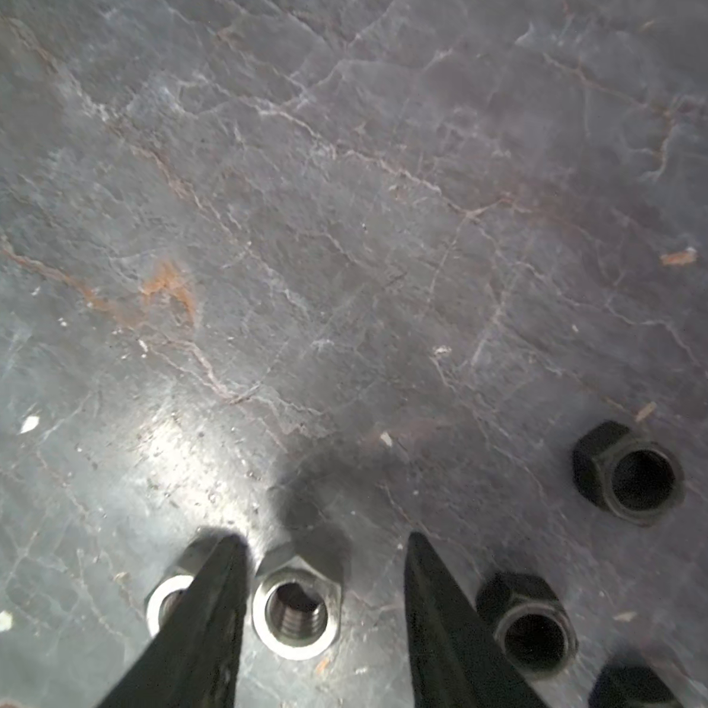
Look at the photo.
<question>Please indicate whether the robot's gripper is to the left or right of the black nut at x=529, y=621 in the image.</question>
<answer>Left.</answer>
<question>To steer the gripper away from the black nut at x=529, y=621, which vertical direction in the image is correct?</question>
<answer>Up.</answer>
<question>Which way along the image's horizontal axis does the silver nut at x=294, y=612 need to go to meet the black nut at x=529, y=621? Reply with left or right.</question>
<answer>Right.</answer>
